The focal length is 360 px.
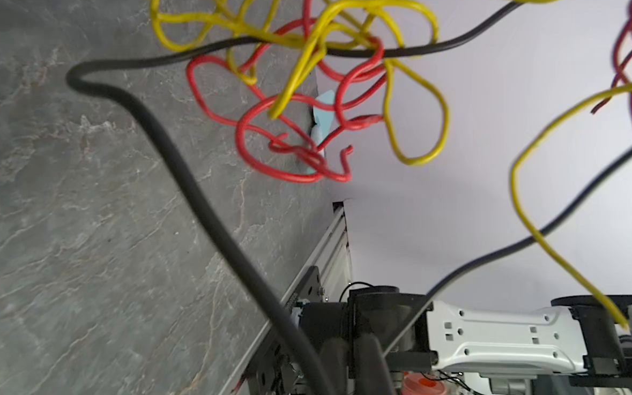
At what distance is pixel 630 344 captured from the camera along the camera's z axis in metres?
0.411

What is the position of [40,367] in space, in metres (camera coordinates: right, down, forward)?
(-0.118, 0.067, 0.174)

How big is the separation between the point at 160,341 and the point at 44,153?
125 mm

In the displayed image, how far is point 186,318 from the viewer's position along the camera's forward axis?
266mm

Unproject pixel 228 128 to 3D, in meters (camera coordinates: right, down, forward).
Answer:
(-0.077, -0.059, 0.325)

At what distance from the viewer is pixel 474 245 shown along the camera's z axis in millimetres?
680

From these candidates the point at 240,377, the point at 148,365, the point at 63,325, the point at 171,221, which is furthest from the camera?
the point at 240,377

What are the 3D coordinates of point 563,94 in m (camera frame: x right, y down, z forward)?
(0.420, -0.164, 0.568)

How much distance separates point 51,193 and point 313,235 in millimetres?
382

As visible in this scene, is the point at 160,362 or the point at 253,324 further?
the point at 253,324

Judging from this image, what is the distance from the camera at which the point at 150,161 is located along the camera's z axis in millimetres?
236

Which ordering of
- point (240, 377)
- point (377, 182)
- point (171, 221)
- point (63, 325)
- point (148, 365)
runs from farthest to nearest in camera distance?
point (377, 182) > point (240, 377) > point (171, 221) > point (148, 365) > point (63, 325)

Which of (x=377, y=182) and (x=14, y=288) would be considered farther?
(x=377, y=182)

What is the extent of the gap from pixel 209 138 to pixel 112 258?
120 millimetres

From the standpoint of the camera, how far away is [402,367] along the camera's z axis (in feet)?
1.165

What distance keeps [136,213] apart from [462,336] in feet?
1.047

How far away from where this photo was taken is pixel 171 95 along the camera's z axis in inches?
10.05

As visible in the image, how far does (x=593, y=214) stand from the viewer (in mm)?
610

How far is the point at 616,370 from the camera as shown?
0.393 metres

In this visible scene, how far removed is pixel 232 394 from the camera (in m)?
0.319

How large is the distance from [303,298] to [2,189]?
0.343 metres

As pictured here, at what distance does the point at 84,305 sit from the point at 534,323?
413mm

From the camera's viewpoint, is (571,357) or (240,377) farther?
(571,357)
